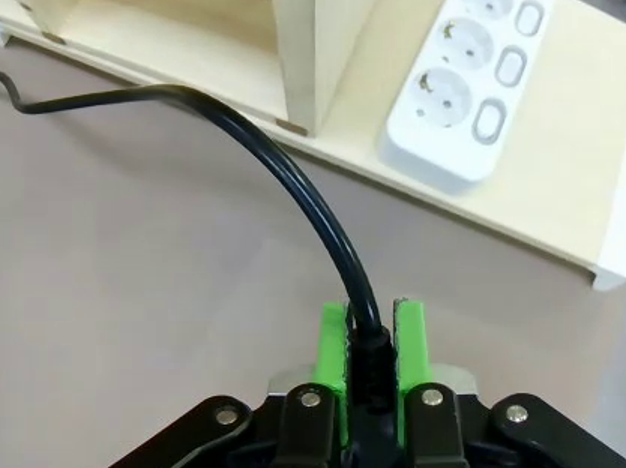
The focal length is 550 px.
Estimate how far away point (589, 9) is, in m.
0.390
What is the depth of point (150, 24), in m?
0.337
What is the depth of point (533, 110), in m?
0.364
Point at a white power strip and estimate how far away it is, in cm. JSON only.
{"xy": [452, 116], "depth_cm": 31.6}
